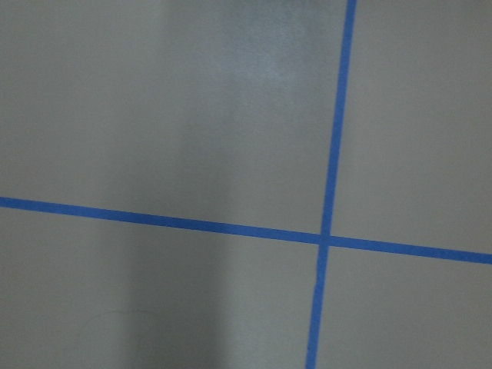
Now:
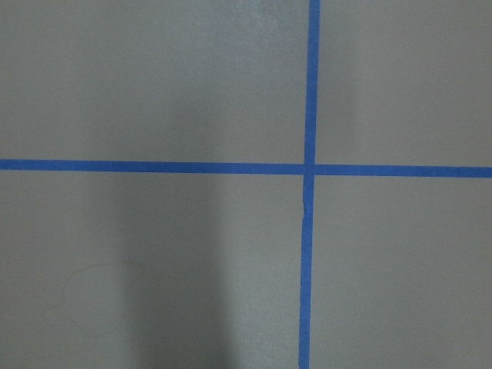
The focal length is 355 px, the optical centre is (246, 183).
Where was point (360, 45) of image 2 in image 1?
[379, 133]
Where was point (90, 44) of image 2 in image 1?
[136, 105]
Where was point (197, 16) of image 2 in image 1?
[236, 92]
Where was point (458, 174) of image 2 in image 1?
[460, 258]
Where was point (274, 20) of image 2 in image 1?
[304, 103]
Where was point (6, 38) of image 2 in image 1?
[59, 91]
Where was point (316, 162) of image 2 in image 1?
[331, 234]
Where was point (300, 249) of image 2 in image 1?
[310, 315]
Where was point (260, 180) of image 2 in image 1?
[279, 245]
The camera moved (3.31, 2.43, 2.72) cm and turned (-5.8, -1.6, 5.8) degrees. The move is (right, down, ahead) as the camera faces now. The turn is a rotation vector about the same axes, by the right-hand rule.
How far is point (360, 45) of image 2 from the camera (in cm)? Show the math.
Same point in image 1: (379, 133)
Lens distortion: small
Corrected for the turn = (379, 133) rotated by (5.8, 1.6, -5.8) degrees = (386, 81)
Parallax in y = 81 − 45 = 36 px
Pixels from centre = 81 − 183 = -102 px
Depth = (focal length × move down − pixels from centre × move ahead) ÷ parallax = (355 × 2.43 − (-102) × 2.72) ÷ 36 = (862.65 − (-277.44)) ÷ 36 = 1140.09 ÷ 36 = 31.7 cm
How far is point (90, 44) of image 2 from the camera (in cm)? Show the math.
Same point in image 1: (136, 105)
Lens distortion: small
Corrected for the turn = (136, 105) rotated by (5.8, 1.6, -5.8) degrees = (135, 79)
Parallax in x = 135 − 90 = 45 px
Pixels from centre = 135 − 246 = -111 px
Depth = (focal length × move right − pixels from centre × move ahead) ÷ parallax = (355 × 3.31 − (-111) × 2.72) ÷ 45 = (1175.05 − (-301.92)) ÷ 45 = 1476.97 ÷ 45 = 32.8 cm
